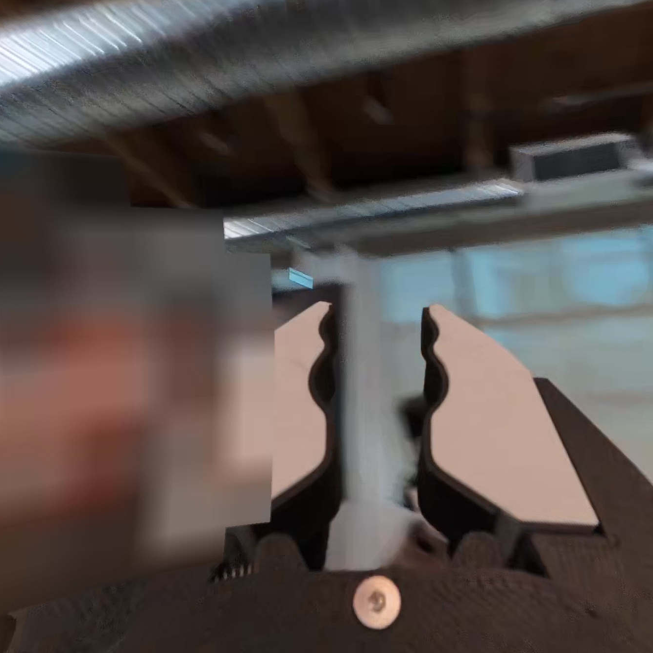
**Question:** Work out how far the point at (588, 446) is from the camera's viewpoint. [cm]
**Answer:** 7 centimetres

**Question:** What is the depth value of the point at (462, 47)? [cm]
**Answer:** 236 centimetres

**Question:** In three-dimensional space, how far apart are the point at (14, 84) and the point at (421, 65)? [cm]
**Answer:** 218 centimetres

